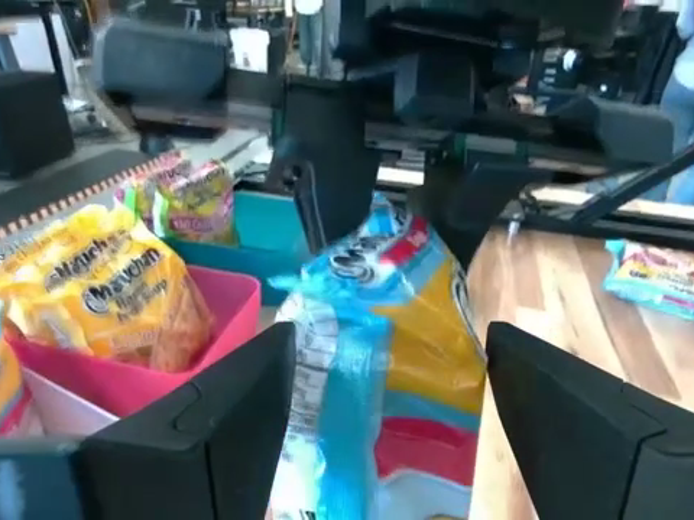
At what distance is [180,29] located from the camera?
0.398ft

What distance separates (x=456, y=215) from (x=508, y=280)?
0.418 m

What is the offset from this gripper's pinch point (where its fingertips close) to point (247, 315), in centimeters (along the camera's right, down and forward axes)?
(-8.9, 2.4, 25.9)

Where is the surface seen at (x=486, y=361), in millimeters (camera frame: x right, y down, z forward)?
(32, 24, 107)

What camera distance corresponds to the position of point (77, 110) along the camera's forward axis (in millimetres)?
3780

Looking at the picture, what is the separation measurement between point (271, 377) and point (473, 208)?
9.3 cm

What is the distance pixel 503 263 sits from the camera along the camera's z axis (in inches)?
22.63

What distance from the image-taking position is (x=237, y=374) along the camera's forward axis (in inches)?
3.00

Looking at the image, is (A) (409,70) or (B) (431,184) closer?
(A) (409,70)

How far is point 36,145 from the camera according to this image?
9.778 feet

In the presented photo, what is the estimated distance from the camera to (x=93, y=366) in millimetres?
310

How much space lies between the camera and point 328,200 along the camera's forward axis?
13.8 cm

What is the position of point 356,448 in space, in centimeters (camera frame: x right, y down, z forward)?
(0.2, 4.2, 10.3)

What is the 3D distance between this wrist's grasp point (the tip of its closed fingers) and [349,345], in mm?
13

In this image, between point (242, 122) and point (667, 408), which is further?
point (242, 122)

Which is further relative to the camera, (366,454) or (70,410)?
(70,410)

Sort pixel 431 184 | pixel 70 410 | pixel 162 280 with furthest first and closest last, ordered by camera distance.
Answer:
pixel 162 280, pixel 70 410, pixel 431 184

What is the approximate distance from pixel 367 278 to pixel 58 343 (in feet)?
0.950

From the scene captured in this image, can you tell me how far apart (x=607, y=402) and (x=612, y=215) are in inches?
27.22

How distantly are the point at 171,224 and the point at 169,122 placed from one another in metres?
0.313

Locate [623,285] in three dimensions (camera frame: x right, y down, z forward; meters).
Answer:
(0.300, 0.027, 0.500)

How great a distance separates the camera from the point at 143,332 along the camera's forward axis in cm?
34.8

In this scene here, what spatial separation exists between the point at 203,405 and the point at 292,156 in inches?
3.32

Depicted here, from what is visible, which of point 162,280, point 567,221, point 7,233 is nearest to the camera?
point 162,280

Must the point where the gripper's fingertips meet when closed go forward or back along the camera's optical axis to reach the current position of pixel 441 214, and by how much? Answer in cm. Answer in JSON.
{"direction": "forward", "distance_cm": 4.4}

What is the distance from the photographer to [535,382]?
83 mm

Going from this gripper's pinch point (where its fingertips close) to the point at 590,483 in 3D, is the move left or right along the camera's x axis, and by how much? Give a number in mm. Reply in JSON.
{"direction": "right", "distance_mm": 25}
